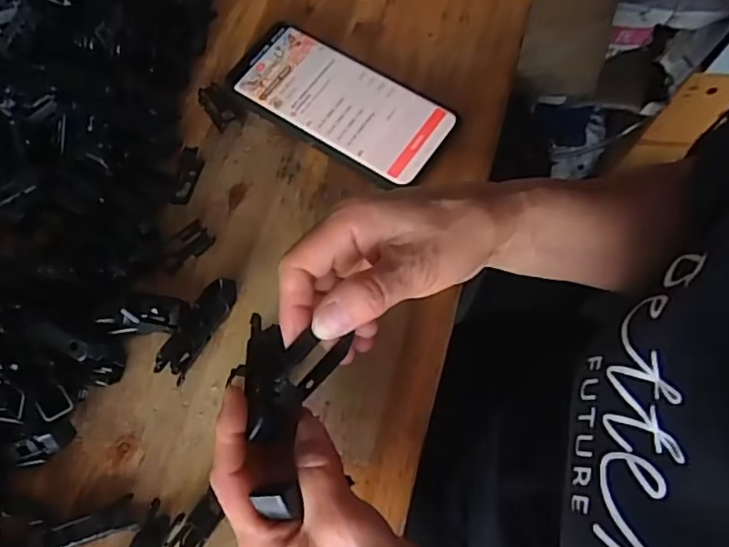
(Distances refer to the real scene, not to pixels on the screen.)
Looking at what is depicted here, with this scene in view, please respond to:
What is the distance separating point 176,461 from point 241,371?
6.8cm

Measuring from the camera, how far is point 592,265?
1.174 feet

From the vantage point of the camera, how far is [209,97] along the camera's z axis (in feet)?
1.443

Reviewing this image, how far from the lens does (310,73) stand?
44.9 centimetres

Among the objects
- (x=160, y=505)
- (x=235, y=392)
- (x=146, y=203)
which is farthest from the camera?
(x=146, y=203)

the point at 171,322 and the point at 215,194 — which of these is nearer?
the point at 171,322

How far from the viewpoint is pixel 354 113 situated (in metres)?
0.437

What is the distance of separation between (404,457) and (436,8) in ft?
1.192

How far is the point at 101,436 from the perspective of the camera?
1.081ft

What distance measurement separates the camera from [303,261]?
27.8 centimetres

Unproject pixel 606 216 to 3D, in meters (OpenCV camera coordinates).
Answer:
(0.123, -0.027, 0.339)

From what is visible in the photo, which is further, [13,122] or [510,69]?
[510,69]

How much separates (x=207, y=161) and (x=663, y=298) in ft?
1.002

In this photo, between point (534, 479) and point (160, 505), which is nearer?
point (160, 505)

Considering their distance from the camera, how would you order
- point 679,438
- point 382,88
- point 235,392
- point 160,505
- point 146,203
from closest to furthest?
point 679,438 → point 235,392 → point 160,505 → point 146,203 → point 382,88

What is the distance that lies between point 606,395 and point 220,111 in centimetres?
32.5

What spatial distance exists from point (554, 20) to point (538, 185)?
1.395 ft

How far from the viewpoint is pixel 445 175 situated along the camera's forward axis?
16.69 inches

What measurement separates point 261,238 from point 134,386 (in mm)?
136

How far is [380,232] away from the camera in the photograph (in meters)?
0.277

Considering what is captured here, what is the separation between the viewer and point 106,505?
308mm

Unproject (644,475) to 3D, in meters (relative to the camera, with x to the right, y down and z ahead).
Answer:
(0.104, 0.079, 0.237)

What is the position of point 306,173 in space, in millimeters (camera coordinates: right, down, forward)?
(-46, -71, 427)
